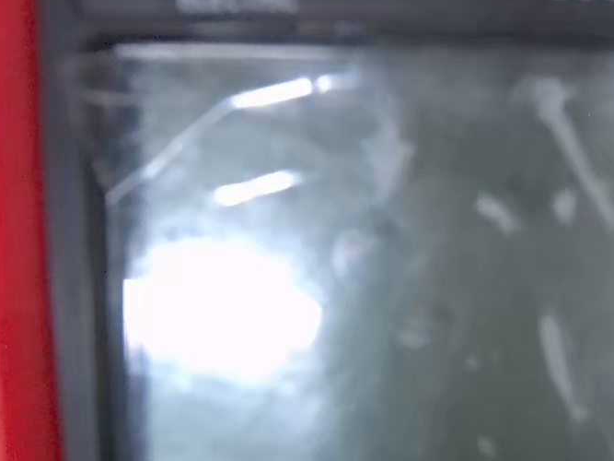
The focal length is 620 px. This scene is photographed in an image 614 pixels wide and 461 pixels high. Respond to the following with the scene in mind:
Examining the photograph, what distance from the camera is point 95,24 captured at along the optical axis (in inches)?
2.36

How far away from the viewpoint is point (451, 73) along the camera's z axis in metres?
0.05

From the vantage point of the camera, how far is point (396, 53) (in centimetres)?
5.2

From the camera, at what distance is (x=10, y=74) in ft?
0.20

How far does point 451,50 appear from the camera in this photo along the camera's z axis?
2.00 inches

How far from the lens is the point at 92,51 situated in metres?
0.06

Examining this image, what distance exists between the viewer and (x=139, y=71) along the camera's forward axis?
5.9 cm
